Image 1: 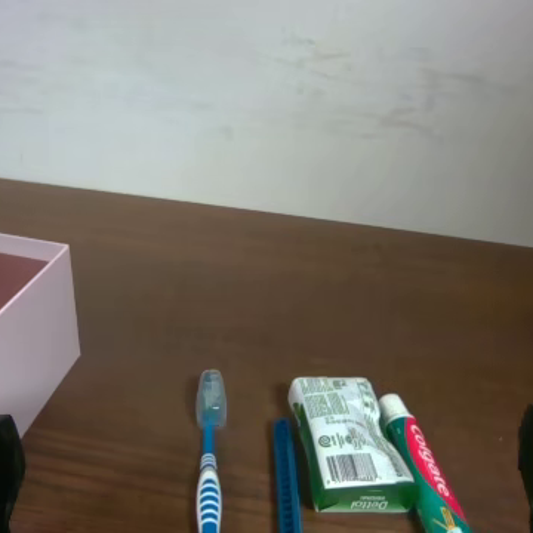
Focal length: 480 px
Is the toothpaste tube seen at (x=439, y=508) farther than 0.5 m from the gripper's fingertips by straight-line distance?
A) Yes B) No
B

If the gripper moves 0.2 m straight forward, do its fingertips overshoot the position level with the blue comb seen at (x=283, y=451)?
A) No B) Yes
B

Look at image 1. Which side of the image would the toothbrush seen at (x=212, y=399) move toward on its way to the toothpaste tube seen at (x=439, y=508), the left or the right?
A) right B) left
A

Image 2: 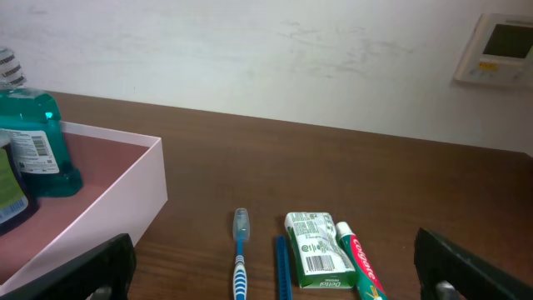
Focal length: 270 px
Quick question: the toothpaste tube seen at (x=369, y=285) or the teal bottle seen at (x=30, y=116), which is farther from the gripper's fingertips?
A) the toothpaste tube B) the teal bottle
B

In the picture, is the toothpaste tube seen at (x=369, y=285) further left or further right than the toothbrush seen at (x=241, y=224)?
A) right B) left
A

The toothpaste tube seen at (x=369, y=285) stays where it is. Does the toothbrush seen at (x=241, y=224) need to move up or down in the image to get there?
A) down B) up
A

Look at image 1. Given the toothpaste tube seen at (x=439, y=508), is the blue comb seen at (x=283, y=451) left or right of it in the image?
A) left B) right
A

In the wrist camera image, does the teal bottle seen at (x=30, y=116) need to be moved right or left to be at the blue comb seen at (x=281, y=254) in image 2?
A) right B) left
A

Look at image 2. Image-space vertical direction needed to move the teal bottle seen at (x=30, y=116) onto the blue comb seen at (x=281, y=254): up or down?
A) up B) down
B

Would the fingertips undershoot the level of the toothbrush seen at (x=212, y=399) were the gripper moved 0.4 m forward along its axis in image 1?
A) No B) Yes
A

